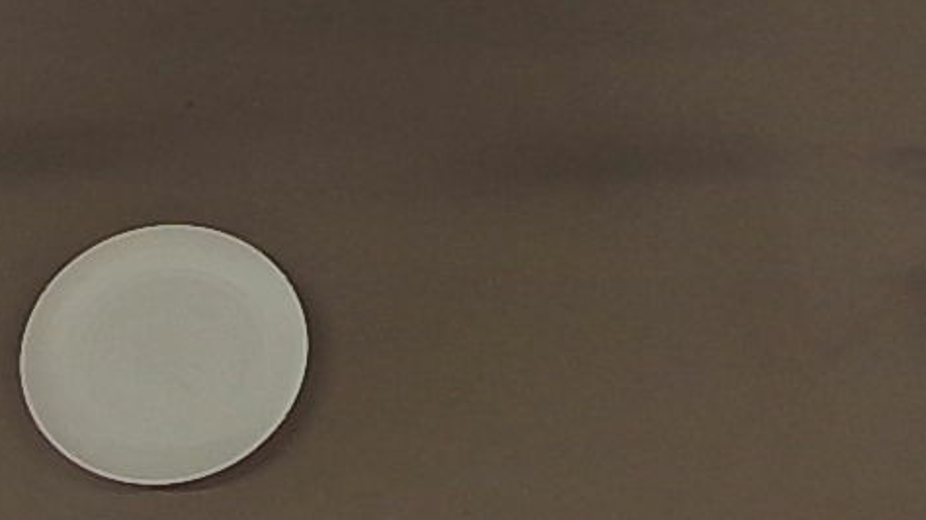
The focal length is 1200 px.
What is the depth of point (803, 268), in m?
1.027
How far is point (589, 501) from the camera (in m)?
0.909
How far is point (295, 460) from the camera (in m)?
0.923
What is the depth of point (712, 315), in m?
1.007
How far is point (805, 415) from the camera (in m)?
0.948
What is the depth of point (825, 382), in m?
0.966
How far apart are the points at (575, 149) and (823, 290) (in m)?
0.245
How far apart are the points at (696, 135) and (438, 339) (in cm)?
32.9
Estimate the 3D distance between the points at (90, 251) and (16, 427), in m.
0.158
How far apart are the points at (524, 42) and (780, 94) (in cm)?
24.6
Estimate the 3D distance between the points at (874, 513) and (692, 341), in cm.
18.4
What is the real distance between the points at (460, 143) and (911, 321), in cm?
41.0
